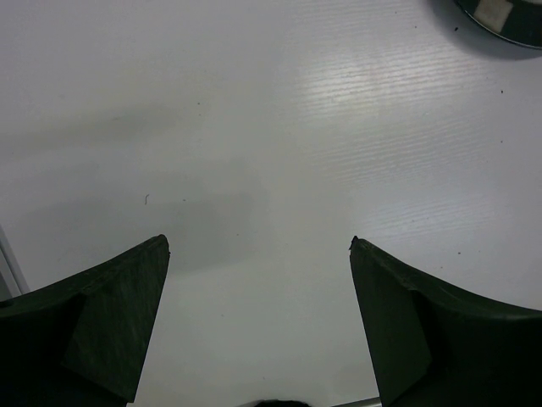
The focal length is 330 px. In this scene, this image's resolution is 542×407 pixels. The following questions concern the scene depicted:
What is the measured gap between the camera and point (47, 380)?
0.07 m

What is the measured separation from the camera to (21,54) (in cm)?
25.7

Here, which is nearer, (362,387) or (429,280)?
(429,280)

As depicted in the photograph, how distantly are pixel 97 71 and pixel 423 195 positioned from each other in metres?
0.30

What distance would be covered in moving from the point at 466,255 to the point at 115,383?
0.33 metres

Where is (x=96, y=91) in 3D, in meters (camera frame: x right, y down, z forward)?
(-0.144, -0.091, 0.267)

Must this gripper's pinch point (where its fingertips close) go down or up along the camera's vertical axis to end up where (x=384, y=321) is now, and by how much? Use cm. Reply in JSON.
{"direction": "down", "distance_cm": 1.9}

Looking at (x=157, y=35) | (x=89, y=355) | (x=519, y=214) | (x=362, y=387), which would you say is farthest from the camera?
(x=362, y=387)

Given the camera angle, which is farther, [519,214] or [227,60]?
[519,214]

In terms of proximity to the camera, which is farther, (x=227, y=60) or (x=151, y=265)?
(x=227, y=60)

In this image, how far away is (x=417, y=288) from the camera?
0.09 m

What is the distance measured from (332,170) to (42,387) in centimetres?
25.8

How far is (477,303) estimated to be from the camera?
0.07m

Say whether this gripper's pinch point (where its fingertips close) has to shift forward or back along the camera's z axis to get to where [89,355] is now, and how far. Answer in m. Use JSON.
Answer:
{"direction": "back", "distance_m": 0.064}

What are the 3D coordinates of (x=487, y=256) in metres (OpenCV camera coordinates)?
(0.214, 0.053, 0.330)

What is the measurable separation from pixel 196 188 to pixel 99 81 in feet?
0.38

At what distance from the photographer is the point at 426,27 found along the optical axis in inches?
10.63

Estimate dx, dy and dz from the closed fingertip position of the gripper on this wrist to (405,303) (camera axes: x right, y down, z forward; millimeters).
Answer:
(42, 8, -60)

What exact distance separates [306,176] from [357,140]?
55 millimetres

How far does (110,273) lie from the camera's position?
0.325 feet

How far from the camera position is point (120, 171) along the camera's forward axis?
285 millimetres

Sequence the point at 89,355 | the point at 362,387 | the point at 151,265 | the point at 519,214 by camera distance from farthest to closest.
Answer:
the point at 362,387, the point at 519,214, the point at 151,265, the point at 89,355

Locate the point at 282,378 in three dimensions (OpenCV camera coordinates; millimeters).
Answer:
(9, 187, 354)

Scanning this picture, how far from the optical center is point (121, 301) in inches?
4.05

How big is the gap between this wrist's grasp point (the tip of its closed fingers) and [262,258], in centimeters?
16.9

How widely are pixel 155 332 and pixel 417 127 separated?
0.32 meters

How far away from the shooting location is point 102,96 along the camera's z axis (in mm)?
268
